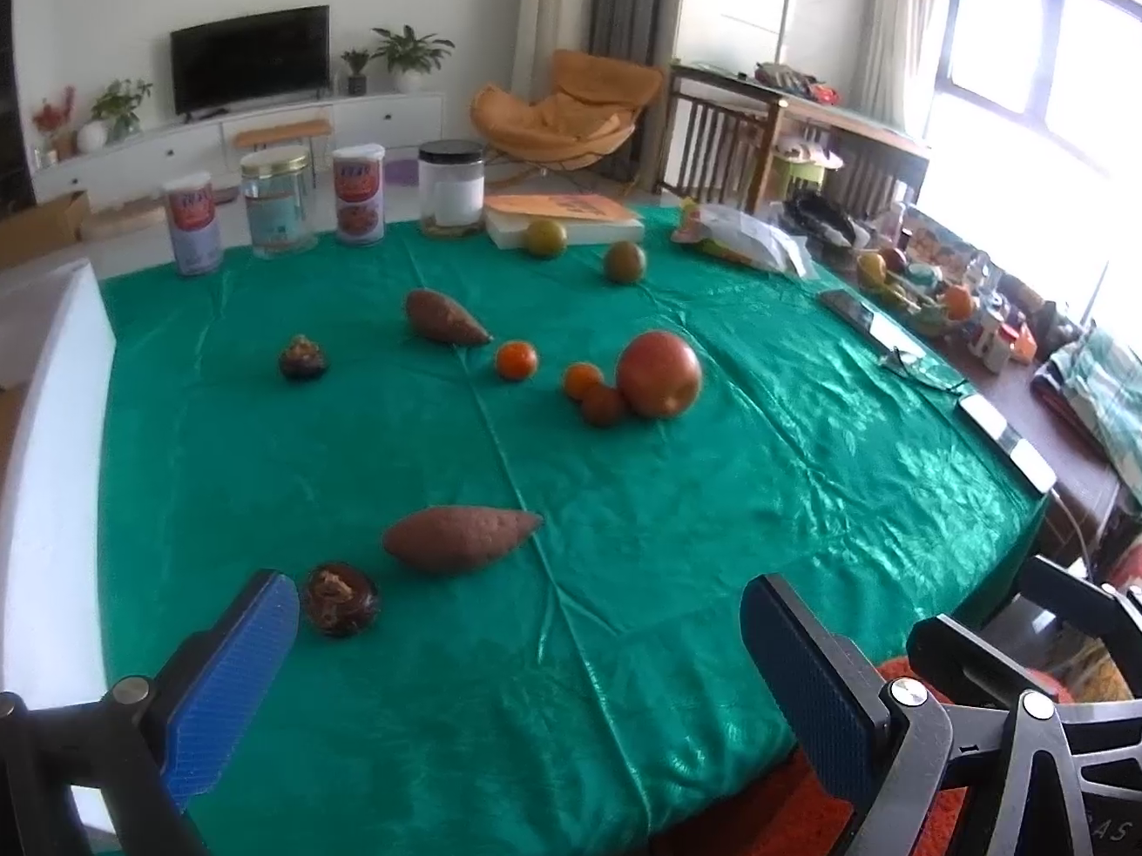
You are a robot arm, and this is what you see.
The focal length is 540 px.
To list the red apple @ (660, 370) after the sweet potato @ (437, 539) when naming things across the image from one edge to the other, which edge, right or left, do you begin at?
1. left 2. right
1.
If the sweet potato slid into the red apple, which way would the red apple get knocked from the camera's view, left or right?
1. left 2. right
2.
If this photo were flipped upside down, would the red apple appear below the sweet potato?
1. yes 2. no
1.
